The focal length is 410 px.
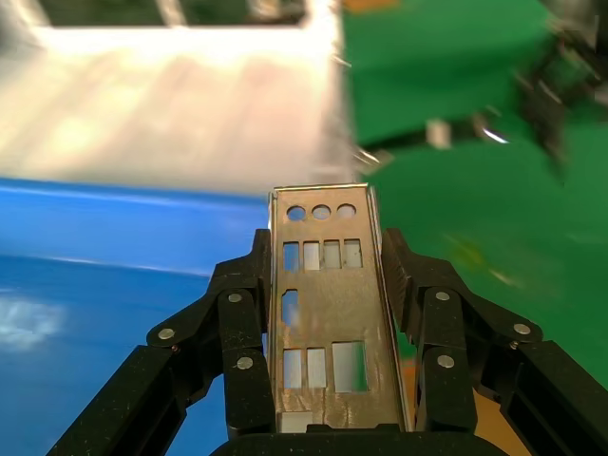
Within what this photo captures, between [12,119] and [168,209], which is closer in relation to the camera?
[168,209]

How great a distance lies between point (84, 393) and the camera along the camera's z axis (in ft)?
0.716

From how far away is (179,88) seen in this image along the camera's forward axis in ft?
1.423

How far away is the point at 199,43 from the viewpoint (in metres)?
0.472

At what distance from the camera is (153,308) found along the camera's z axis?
25.3 centimetres

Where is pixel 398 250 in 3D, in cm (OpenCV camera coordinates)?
(3.3, 0.8, 14.5)

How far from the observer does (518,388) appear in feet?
0.323

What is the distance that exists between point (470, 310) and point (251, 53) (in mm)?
434

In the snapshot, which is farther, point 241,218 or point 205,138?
point 205,138

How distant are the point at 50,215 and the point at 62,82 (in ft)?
1.059

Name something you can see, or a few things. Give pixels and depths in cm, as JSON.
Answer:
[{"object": "plate", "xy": [328, 303], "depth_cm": 14.7}]

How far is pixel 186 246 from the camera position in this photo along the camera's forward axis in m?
0.254

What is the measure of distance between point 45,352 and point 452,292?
0.231m

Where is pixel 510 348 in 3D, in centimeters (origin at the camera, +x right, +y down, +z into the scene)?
(5.0, 2.9, 10.0)

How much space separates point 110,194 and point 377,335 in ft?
0.564

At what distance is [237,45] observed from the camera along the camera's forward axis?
0.466 m

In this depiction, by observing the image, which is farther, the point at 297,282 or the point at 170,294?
the point at 170,294

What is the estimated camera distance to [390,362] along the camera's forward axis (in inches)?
5.27
